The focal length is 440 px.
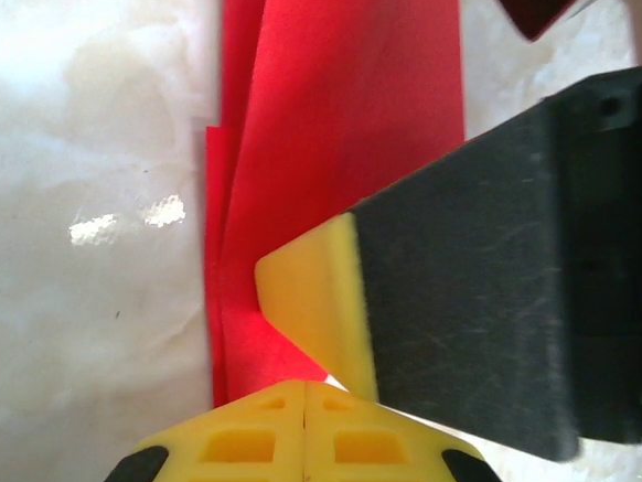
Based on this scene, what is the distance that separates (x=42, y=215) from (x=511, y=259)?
0.271 ft

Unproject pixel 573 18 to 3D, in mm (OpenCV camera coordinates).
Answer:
(124, -109, 217)

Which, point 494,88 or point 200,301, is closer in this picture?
point 200,301

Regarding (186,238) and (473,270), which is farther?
(186,238)

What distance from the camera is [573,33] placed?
8.53 inches

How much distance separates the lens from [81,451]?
0.277 ft

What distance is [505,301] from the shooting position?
0.06 meters

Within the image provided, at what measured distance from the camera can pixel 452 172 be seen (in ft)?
0.20

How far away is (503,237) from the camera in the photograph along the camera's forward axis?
61mm

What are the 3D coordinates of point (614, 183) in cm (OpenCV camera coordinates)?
(4.2, -0.8, 6.3)

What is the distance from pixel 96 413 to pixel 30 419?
0.01 metres

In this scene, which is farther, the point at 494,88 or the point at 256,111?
the point at 494,88

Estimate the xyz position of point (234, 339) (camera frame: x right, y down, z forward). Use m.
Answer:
(-0.021, 0.024, 0.104)

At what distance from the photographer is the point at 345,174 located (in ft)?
0.42

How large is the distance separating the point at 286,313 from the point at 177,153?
0.04 meters

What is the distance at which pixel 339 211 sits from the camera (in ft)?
0.41

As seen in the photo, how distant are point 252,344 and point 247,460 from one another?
0.04m

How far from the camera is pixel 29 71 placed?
7.9 cm

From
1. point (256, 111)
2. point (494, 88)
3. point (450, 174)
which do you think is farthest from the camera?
point (494, 88)

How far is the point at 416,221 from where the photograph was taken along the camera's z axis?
2.63 inches

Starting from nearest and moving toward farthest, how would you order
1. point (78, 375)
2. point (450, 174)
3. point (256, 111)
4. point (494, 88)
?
1. point (450, 174)
2. point (78, 375)
3. point (256, 111)
4. point (494, 88)

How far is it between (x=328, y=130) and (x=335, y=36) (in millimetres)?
27
